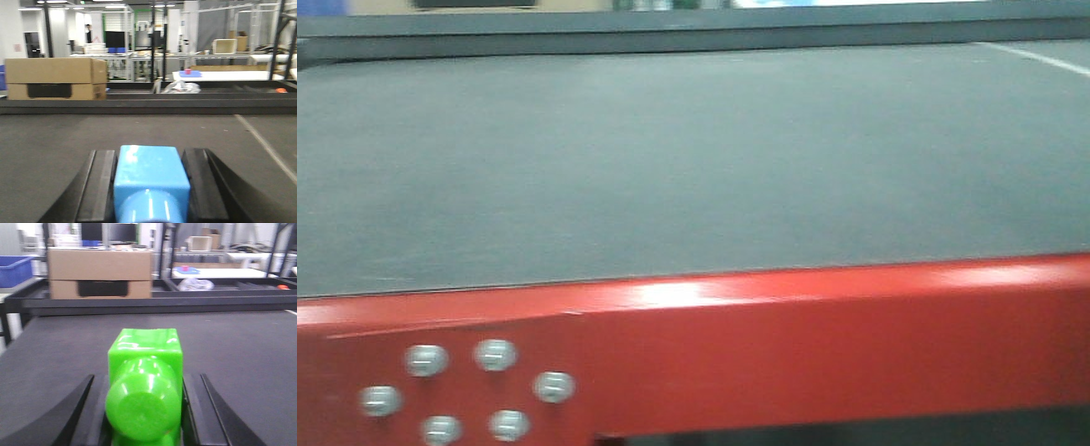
**Question:** How far from the camera would you say the belt at [240, 348] is?
a) 3381 mm
b) 386 mm
c) 795 mm
d) 1640 mm
**Answer:** c)

**Question:** How far from the camera would you say the glossy green block at [145, 376] is?
a) 90 mm
b) 161 mm
**Answer:** a)

**Question:** How far from the camera would you say the cardboard box at [100, 271] is?
a) 631 mm
b) 1003 mm
**Answer:** b)

**Question:** How far from the camera would you say the surface at [144, 439] is?
a) 53 mm
b) 30 mm
c) 92 mm
d) 159 mm
**Answer:** c)

